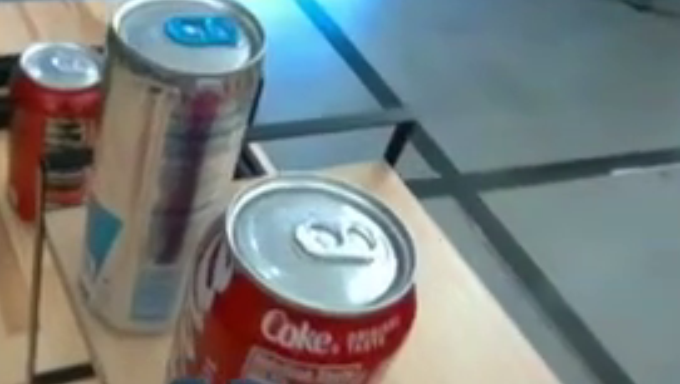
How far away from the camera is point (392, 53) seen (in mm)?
2614

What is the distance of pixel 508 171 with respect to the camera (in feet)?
7.526

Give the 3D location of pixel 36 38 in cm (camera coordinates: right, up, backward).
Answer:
(-27.7, 14.2, -72.1)

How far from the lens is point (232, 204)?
0.233 meters

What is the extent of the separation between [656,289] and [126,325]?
6.365ft

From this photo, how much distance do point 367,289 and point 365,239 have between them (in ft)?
0.061

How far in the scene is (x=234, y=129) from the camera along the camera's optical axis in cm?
28.3

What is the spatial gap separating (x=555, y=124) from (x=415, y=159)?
0.516 metres

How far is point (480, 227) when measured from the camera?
6.852 ft

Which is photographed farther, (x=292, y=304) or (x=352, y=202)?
(x=352, y=202)

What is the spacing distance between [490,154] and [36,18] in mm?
1734

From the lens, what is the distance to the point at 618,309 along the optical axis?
78.45 inches

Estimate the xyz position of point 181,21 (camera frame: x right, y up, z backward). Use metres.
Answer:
(-0.054, 0.058, -0.278)

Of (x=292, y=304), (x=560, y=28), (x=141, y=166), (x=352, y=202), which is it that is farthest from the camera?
(x=560, y=28)

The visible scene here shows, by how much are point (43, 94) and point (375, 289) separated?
338mm

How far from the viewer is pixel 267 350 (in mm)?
215

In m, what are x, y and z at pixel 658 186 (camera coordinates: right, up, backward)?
(0.823, 0.002, -2.417)

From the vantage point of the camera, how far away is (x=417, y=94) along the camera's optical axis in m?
2.477

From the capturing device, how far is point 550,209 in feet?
7.257

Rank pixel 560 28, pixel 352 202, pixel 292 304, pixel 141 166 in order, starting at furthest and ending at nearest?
pixel 560 28 > pixel 141 166 > pixel 352 202 > pixel 292 304

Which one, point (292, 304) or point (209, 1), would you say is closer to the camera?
point (292, 304)

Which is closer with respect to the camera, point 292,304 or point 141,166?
point 292,304

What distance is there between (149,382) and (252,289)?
0.417 feet
